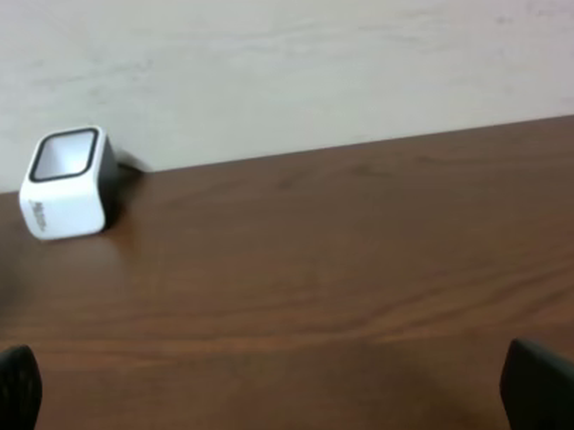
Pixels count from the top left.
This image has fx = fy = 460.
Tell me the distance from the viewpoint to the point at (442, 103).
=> 60 centimetres
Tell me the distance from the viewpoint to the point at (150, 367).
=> 32 centimetres
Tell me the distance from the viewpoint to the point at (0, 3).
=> 51 centimetres
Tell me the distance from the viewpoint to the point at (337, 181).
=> 53 centimetres
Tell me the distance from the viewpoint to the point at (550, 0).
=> 54 centimetres
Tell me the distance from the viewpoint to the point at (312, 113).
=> 59 centimetres
